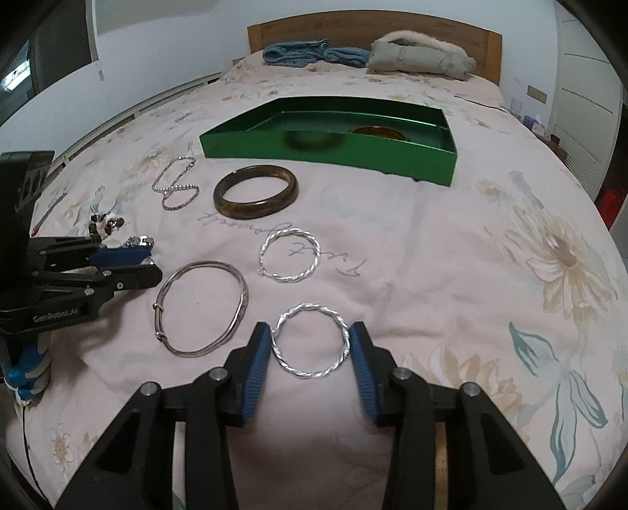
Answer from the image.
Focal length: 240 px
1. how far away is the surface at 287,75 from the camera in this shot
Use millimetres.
approx. 1036 millimetres
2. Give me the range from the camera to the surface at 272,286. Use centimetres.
approx. 13.6 centimetres
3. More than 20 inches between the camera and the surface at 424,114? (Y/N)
N
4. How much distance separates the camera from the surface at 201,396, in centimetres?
approx. 6.4 centimetres
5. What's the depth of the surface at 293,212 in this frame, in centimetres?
approx. 17.6 centimetres
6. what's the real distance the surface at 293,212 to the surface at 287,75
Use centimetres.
approx. 133.4 centimetres
